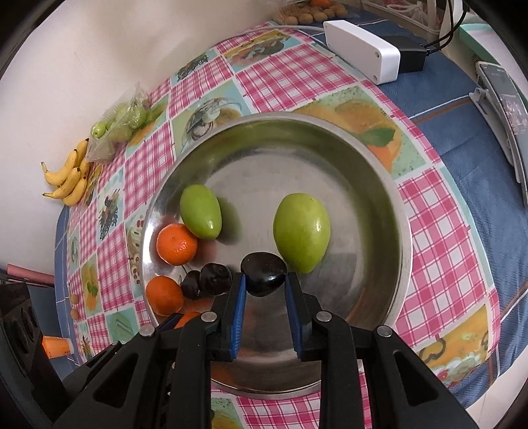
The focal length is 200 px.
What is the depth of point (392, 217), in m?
0.11
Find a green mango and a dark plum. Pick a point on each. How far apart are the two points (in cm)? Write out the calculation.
Green mango: pixel (301, 231), depth ≈ 12.5 cm
Dark plum: pixel (263, 278), depth ≈ 11.9 cm
Difference across the image ≈ 3.7 cm
Depth difference = 12.5 − 11.9 = 0.6 cm
Total distance = √(difference across the image² + depth difference²) = √(3.7² + 0.6²) = 3.7 cm
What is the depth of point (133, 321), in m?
0.22
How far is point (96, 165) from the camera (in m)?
0.40
